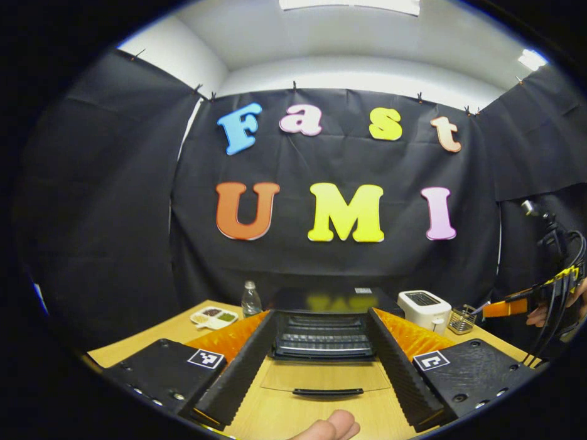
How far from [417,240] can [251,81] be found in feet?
4.780

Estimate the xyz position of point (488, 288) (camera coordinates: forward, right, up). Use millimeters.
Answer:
(553, 904, -371)

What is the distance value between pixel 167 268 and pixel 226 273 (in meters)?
0.318

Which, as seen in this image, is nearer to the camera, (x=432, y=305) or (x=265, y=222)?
(x=432, y=305)

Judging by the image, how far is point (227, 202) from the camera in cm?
88.9

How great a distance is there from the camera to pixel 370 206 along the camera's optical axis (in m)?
0.813

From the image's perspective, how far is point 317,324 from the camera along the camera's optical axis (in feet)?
1.734

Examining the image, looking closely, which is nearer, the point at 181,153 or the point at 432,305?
the point at 432,305

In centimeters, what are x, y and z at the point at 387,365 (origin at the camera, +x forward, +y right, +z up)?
(7.2, 4.7, -9.1)

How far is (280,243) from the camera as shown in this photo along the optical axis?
32.83 inches

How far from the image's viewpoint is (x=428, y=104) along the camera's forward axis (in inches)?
33.18

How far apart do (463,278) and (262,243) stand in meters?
0.944

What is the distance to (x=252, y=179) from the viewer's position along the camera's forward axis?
90.7cm

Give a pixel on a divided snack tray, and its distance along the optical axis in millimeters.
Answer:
[214,317], 578 millimeters

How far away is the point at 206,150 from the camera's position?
932mm

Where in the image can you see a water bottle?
(250, 300)

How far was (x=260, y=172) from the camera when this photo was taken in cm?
90.9

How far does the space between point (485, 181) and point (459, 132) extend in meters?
0.375

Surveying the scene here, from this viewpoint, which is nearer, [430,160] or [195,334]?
[195,334]

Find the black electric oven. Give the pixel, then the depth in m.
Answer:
[323,331], 0.490 m
